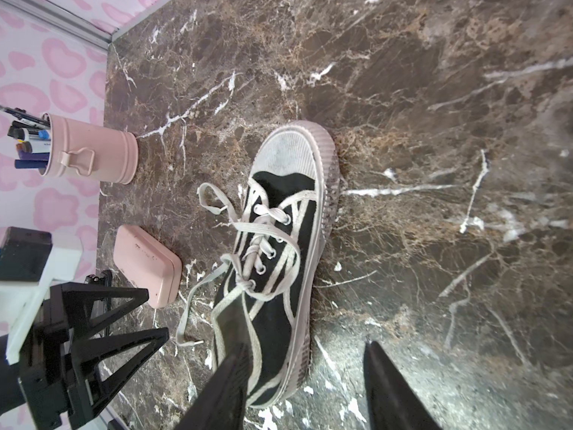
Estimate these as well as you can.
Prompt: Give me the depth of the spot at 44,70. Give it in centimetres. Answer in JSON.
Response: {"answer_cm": 56.9}

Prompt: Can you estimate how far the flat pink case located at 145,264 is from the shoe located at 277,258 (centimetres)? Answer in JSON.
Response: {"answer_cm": 27.1}

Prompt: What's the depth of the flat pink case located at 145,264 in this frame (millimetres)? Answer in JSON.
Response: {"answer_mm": 391}

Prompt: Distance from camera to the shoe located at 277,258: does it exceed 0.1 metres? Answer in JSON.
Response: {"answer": true}

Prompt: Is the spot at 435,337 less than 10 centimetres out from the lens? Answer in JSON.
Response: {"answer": false}

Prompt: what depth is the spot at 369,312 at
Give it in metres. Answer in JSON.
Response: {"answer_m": 0.212}

